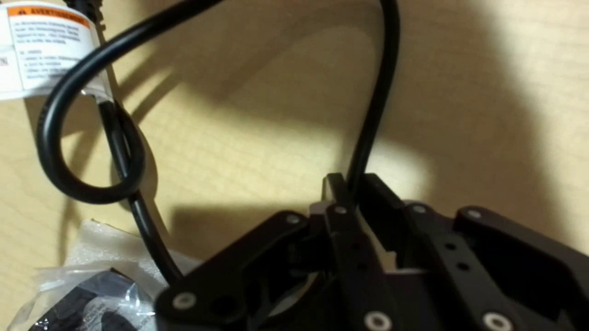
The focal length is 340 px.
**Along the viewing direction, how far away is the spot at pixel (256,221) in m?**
0.184 m or so.

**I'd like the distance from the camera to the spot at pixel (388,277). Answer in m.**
Around 0.092 m.

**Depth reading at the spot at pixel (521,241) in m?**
Depth: 0.108 m.

